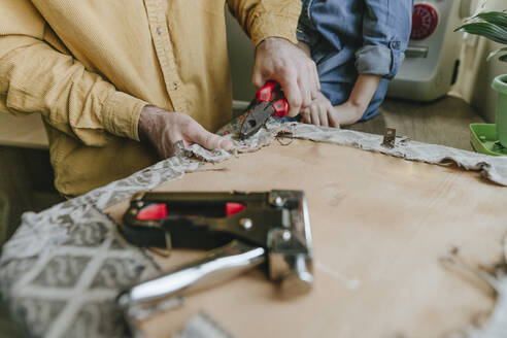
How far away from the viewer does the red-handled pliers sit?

645 mm.

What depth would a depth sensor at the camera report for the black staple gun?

402 mm.

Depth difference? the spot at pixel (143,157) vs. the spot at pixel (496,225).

322 mm.

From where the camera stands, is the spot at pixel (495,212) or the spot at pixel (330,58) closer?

The spot at pixel (495,212).

